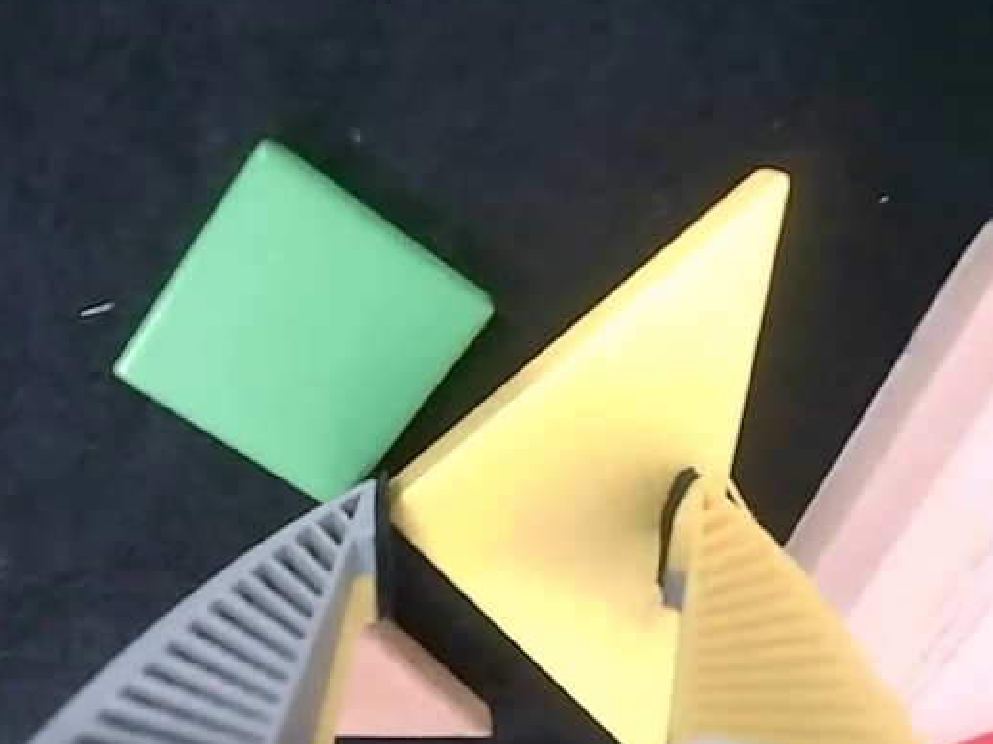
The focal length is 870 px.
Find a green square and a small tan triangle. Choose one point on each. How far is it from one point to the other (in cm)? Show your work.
Green square: at (307, 319), depth ~ 11.0 cm
Small tan triangle: at (411, 693), depth ~ 13.1 cm
Gap in the image plane ~ 5.6 cm
Depth gap = 13.1 - 11.0 = 2.1 cm
Total distance = sqrt(gap in the image plane**2 + depth gap**2) = sqrt(5.6**2 + 2.1**2) = 6.0 cm
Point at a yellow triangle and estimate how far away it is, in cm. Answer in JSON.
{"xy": [606, 482], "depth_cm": 11.8}
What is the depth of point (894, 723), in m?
0.083
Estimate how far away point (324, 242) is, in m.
0.107
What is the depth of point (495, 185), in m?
0.106
